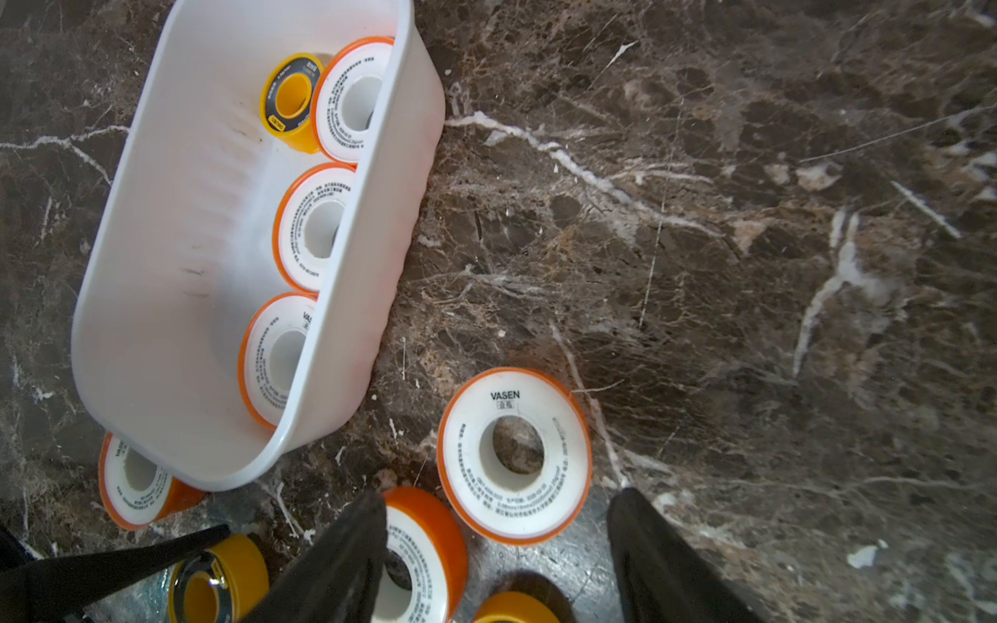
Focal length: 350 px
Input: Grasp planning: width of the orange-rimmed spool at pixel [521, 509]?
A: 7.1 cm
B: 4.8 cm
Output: A: 7.1 cm
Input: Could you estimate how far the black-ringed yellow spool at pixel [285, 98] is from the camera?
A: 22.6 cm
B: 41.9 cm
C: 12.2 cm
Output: A: 22.6 cm
